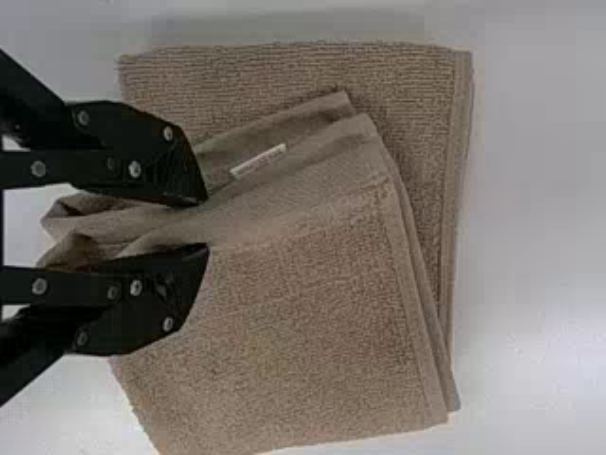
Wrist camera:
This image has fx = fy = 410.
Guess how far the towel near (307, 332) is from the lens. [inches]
8.8

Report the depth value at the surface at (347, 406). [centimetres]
22.6

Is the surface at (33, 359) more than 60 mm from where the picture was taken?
Yes

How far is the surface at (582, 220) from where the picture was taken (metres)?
0.232

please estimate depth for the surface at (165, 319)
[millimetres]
164

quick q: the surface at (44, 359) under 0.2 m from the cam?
Yes

